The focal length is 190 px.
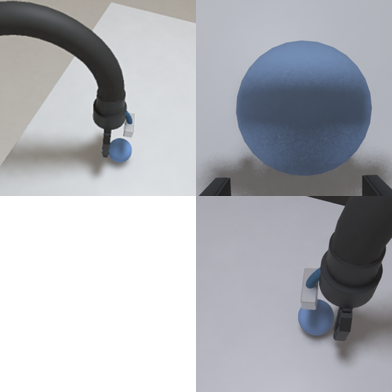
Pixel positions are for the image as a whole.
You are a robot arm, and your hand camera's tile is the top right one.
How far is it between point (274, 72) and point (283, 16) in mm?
72

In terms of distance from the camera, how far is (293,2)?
128 millimetres

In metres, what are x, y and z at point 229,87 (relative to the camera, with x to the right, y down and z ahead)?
(-0.045, -0.007, 0.130)

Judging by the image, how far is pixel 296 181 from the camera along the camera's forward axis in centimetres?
13.7

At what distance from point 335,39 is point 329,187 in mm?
106

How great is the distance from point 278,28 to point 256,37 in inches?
0.65

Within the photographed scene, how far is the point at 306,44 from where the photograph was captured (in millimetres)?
81

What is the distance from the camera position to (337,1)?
0.129m

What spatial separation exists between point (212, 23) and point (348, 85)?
0.339 ft

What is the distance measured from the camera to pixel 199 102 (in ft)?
0.428

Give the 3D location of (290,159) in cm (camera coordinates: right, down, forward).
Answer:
(-0.1, 2.3, 7.2)

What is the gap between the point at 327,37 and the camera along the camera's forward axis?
130mm

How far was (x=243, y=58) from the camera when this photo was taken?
12.9 cm

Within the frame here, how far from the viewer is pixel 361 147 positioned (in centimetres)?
13.7

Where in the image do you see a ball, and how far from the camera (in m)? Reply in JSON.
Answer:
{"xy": [304, 108], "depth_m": 0.066}
